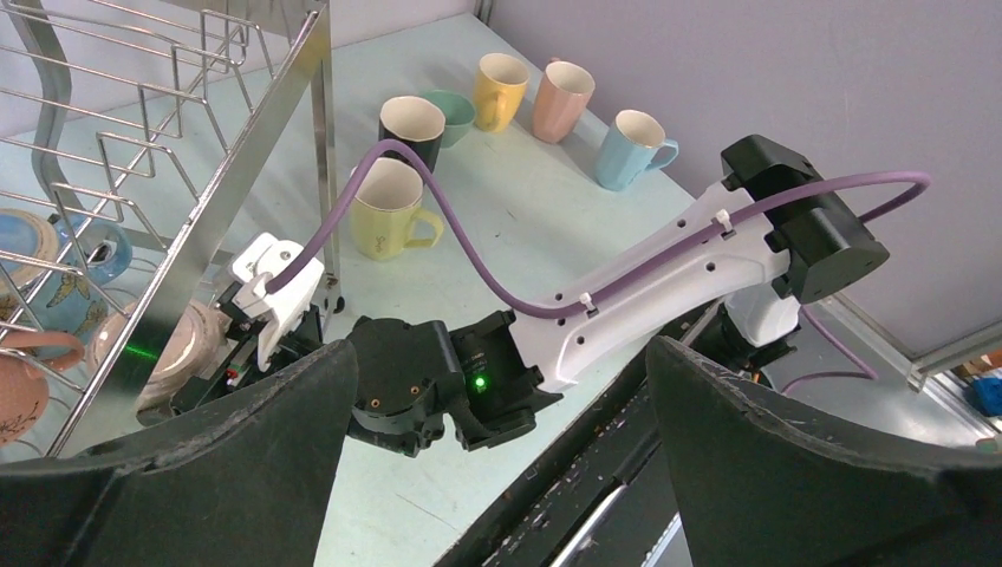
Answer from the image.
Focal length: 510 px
To approach the pale pink mug near (x=561, y=97) from the side facing the beige mug near (x=388, y=212), do I come in from the right or left, in the camera view?
=> left
In pixel coordinates with the origin at the top-left and y increasing downward, which has the smaller y value: the pale pink mug near (x=561, y=97) or the beige mug near (x=388, y=212)?
=> the pale pink mug
Shifting my gaze from the beige mug near (x=388, y=212) to the light blue cup near (x=635, y=141) in this shot, do my eyes move right or left?
=> right
